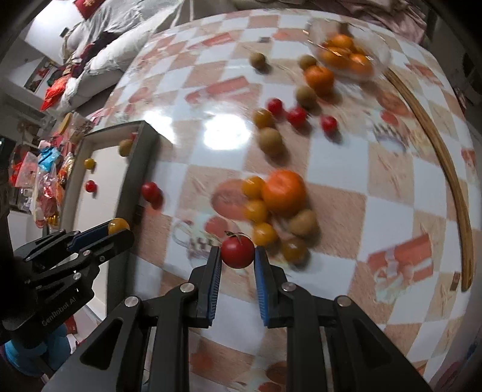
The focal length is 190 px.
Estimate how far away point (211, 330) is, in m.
0.169
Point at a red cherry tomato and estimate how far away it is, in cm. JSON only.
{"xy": [237, 252], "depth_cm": 11.3}
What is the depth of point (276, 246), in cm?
16.7
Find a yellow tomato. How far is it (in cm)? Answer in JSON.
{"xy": [118, 225], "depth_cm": 14.4}
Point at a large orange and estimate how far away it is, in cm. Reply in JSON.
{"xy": [283, 193], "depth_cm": 14.3}
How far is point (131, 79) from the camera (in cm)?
31.2
